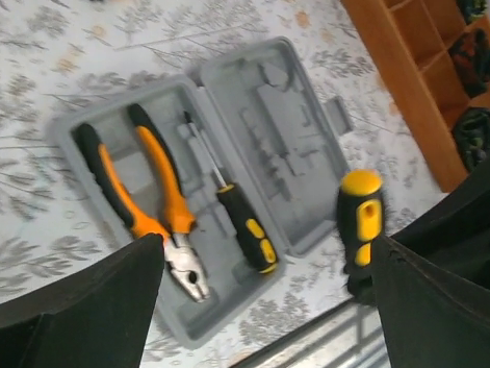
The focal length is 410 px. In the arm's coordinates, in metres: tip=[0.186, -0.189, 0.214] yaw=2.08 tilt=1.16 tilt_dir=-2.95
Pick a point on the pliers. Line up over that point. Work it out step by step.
Pliers: at (183, 263)
Where the gripper would land: (114, 254)
Gap right in the picture ≈ 0.048 m
Gap up in the picture ≈ -0.006 m
Picture right, in the arm's axes = (cos(yaw), sin(yaw)) = (cos(2.08), sin(2.08)) = (-0.487, 0.873)
Picture up, in the arm's axes = (-sin(yaw), cos(yaw)) = (-0.873, -0.487)
Move = gap right × picture right + gap up × picture up = 0.048 × (-0.487, 0.873) + (-0.006) × (-0.873, -0.487) = (-0.018, 0.045) m
Goal = tip + move = (0.186, -0.189) + (-0.018, 0.045) = (0.168, -0.144) m
Length of the move = √((-0.018)² + 0.045²) = 0.048 m
Lined up already (within 0.02 m)? 0.048 ≥ 0.02, so no
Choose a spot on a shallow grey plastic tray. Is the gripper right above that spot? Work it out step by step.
Shallow grey plastic tray: at (271, 136)
Where the gripper would land: (114, 254)
Gap right in the picture ≈ 0.139 m
Gap up in the picture ≈ 0.118 m
Picture right, in the arm's axes = (cos(yaw), sin(yaw)) = (cos(2.08), sin(2.08)) = (-0.487, 0.873)
Picture up, in the arm's axes = (-sin(yaw), cos(yaw)) = (-0.873, -0.487)
Move = gap right × picture right + gap up × picture up = 0.139 × (-0.487, 0.873) + 0.118 × (-0.873, -0.487) = (-0.171, 0.064) m
Goal = tip + move = (0.186, -0.189) + (-0.171, 0.064) = (0.015, -0.125) m
Length of the move = √((-0.171)² + 0.064²) = 0.183 m
Lined up (within 0.02 m)? 0.183 ≥ 0.02, so no
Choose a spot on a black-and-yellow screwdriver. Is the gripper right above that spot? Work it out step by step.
Black-and-yellow screwdriver: at (255, 243)
Where the gripper would land: (114, 254)
Gap right in the picture ≈ 0.112 m
Gap up in the picture ≈ 0.011 m
Picture right, in the arm's axes = (cos(yaw), sin(yaw)) = (cos(2.08), sin(2.08)) = (-0.487, 0.873)
Picture up, in the arm's axes = (-sin(yaw), cos(yaw)) = (-0.873, -0.487)
Move = gap right × picture right + gap up × picture up = 0.112 × (-0.487, 0.873) + 0.011 × (-0.873, -0.487) = (-0.064, 0.092) m
Goal = tip + move = (0.186, -0.189) + (-0.064, 0.092) = (0.122, -0.097) m
Length of the move = √((-0.064)² + 0.092²) = 0.112 m
Lined up (within 0.02 m)? 0.112 ≥ 0.02, so no
